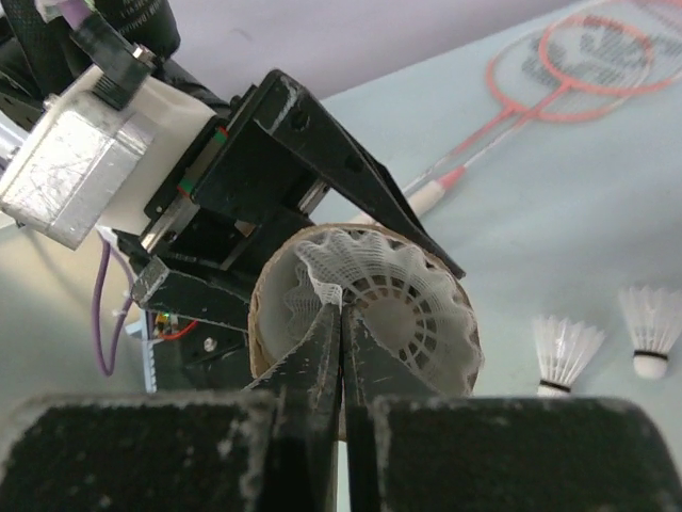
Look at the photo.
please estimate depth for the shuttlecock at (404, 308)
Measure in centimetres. Estimated at 14.3 centimetres.
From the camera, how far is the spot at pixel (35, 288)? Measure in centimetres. 62.3 centimetres, roughly.
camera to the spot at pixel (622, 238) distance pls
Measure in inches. Close to 19.6 inches.
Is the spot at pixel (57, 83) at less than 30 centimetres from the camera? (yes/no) Yes
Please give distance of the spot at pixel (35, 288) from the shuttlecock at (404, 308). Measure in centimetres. Roughly 64.9 centimetres in a straight line.
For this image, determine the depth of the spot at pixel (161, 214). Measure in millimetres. Maybe 187 millimetres.
